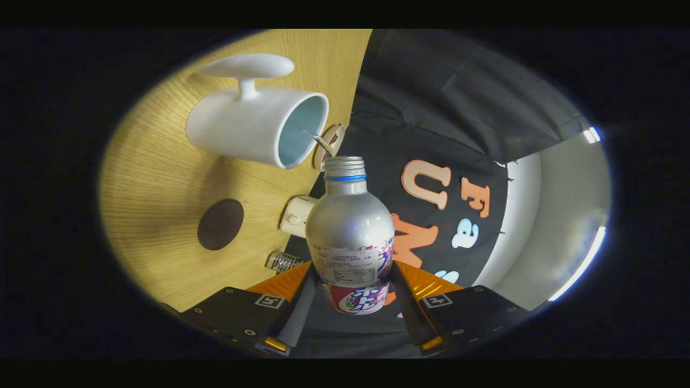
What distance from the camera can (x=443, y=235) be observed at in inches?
33.05

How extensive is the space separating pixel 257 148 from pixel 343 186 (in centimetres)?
6.0

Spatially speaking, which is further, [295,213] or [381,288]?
[295,213]

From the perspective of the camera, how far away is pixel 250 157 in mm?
98

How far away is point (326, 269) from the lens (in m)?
0.111

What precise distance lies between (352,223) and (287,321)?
0.235ft

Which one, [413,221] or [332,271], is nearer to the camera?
[332,271]

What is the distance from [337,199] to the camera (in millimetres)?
108

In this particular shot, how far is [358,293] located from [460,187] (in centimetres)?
97.5

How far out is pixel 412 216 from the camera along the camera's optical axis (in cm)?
84.7

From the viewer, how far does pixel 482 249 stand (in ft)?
2.774

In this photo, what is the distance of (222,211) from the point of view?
0.560 ft

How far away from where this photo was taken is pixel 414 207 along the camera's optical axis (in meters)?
0.846

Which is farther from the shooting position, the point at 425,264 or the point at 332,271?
the point at 425,264

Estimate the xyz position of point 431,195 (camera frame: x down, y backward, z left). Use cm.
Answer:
(-3.2, -84.9, -41.7)

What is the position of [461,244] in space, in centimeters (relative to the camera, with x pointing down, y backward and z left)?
(28.2, -83.4, -63.0)

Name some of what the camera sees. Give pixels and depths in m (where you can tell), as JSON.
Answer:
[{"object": "round dark brown coaster", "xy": [220, 223]}, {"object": "white handled cup", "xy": [253, 127], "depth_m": 0.082}, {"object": "silver bottle", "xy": [350, 237], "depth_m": 0.099}]

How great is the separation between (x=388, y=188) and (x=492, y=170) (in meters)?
0.767
